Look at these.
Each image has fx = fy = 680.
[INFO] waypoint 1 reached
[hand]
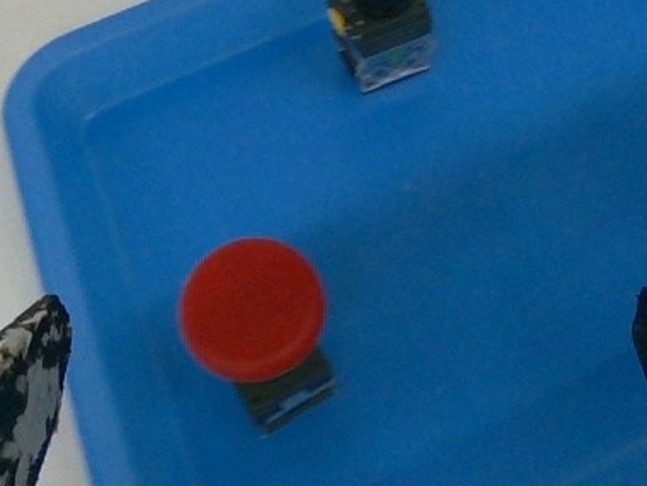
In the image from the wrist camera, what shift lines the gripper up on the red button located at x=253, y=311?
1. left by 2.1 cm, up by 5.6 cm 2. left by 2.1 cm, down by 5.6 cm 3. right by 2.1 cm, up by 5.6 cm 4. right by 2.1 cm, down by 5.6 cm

2.

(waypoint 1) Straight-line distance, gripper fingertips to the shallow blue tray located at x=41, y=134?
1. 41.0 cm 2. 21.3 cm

2.

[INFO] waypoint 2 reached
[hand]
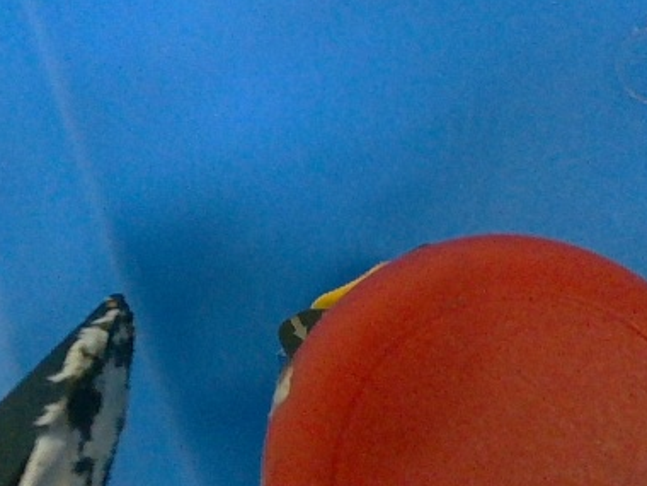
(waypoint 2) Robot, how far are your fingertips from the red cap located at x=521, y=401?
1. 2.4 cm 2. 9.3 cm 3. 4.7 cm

3.

